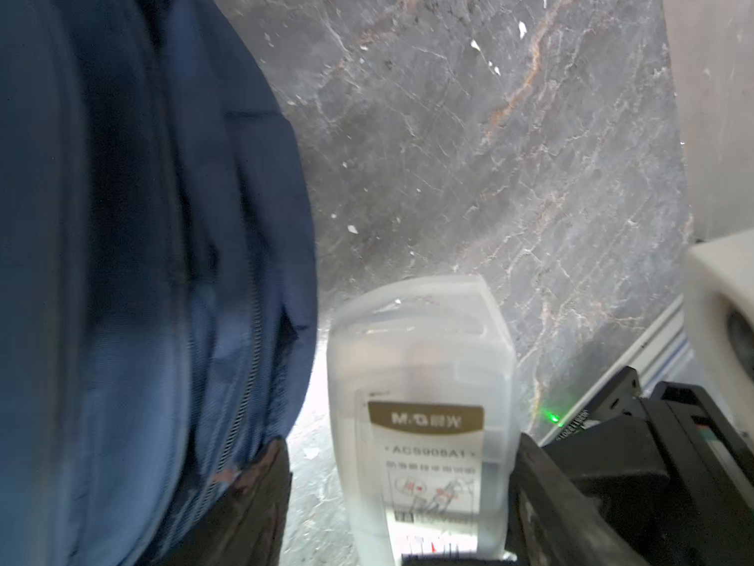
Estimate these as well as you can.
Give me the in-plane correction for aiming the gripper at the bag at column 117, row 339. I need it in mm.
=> 105 left, 8 up
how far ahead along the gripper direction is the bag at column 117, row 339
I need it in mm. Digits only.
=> 42
